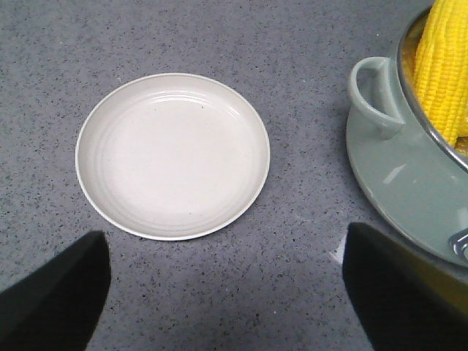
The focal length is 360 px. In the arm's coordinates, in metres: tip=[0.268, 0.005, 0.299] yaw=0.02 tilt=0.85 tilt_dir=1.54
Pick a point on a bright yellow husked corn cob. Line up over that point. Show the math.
Bright yellow husked corn cob: at (441, 62)
Spot straight below the gripper: (206, 310)
Offset right in the picture: about 0.187 m
Offset up in the picture: about 0.181 m
Picture right, in the arm's axes = (cos(yaw), sin(yaw)) = (cos(0.02), sin(0.02)) = (1.000, 0.020)
Picture up, in the arm's axes = (-sin(yaw), cos(yaw)) = (-0.020, 1.000)
Move = offset right * picture right + offset up * picture up = 0.187 * (1.000, 0.020) + 0.181 * (-0.020, 1.000) = (0.183, 0.185) m
Goal = tip + move = (0.268, 0.005) + (0.183, 0.185) = (0.451, 0.190) m
Distance to move = sqrt(0.183^2 + 0.185^2) = 0.260 m
Already lined up (within 0.02 m)? 0.260 >= 0.02, so no
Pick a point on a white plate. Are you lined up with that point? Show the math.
White plate: at (172, 160)
Spot straight below the gripper: (206, 310)
Offset right in the picture: about -0.039 m
Offset up in the picture: about 0.147 m
Picture right, in the arm's axes = (cos(yaw), sin(yaw)) = (cos(0.02), sin(0.02)) = (1.000, 0.020)
Picture up, in the arm's axes = (-sin(yaw), cos(yaw)) = (-0.020, 1.000)
Move = offset right * picture right + offset up * picture up = -0.039 * (1.000, 0.020) + 0.147 * (-0.020, 1.000) = (-0.042, 0.146) m
Goal = tip + move = (0.268, 0.005) + (-0.042, 0.146) = (0.226, 0.151) m
Distance to move = sqrt((-0.042)^2 + 0.146^2) = 0.152 m
Lined up (within 0.02 m)? 0.152 >= 0.02, so no
